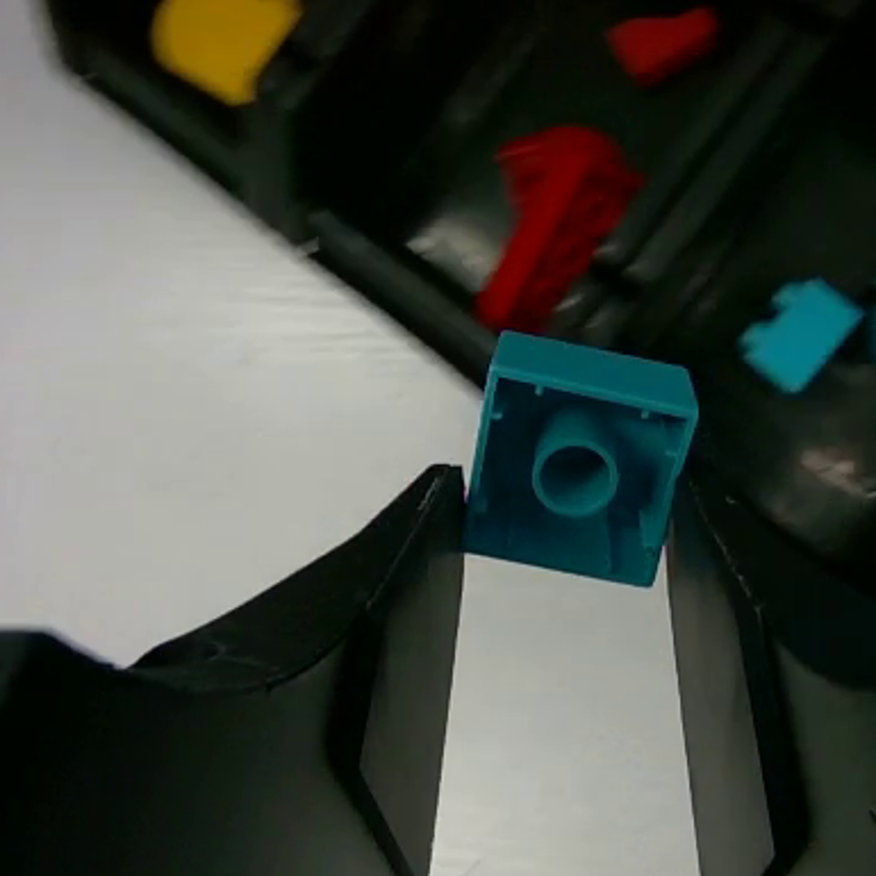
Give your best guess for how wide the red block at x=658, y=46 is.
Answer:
19 millimetres
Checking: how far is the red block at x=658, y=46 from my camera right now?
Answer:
316 millimetres
